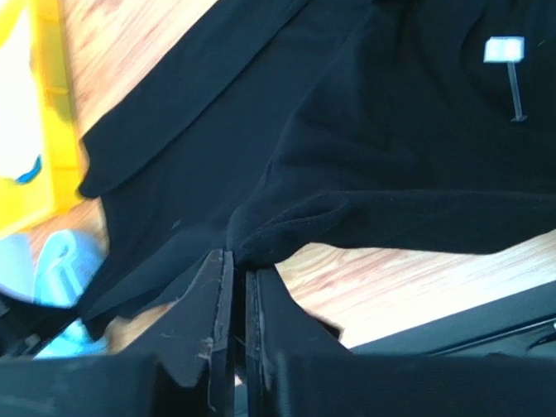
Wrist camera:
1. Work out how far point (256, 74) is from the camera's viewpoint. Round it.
0.52 meters.
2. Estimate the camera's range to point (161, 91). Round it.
Looks like 0.61 meters.
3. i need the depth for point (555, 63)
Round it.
It's 0.36 meters away.
